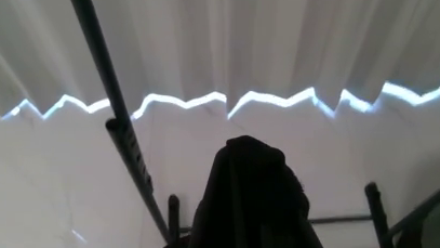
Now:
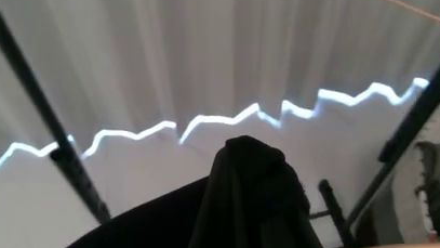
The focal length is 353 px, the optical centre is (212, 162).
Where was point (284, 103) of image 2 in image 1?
[344, 92]
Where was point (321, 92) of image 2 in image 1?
[386, 86]
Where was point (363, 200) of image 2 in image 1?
[415, 214]
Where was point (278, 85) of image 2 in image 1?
[341, 73]
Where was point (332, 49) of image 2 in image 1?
[409, 43]
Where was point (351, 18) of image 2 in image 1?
[439, 12]
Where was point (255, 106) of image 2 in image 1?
[311, 91]
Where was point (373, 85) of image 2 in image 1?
out of view
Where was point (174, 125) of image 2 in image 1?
[225, 98]
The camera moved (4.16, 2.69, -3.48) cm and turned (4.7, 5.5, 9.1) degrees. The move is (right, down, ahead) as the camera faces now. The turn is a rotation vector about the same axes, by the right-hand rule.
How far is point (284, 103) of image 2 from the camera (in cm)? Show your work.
In image 1: (344, 92)
Lens distortion: small
Without the rotation = (344, 92) rotated by (-4.7, -5.5, -9.1) degrees = (295, 107)
Parallax in x = 295 - 284 = 11 px
Pixels from centre = 295 - 212 = 83 px
Depth = (focal length · move right - pixels from centre · move ahead) / parallax = (353 · 4.16 - 83 · (-3.48)) / 11 = (1468.48 - (-288.84)) / 11 = 1757.32 / 11 = 159.8 cm
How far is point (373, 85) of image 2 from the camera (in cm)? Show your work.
In image 1: out of view, so can't triangulate
Estimated depth ≈ 163.3 cm
